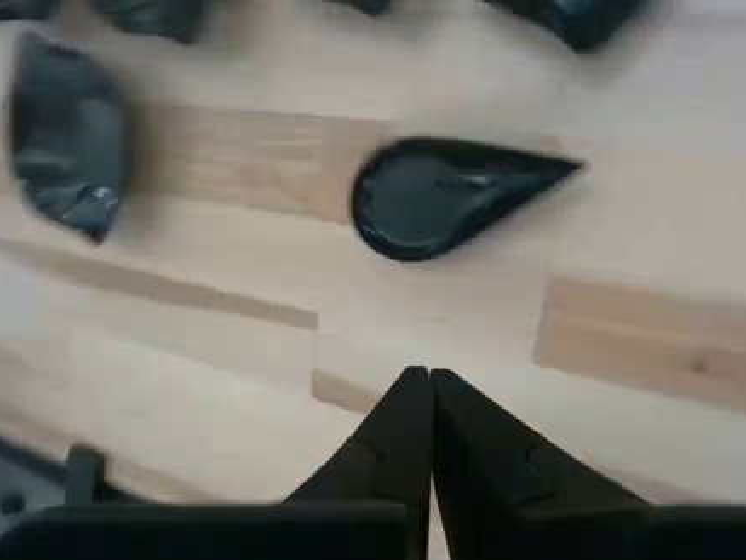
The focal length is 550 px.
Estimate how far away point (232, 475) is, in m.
0.335
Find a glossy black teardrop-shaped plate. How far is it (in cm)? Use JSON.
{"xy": [448, 191], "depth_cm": 22.8}
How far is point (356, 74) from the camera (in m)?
0.248
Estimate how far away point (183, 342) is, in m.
0.334
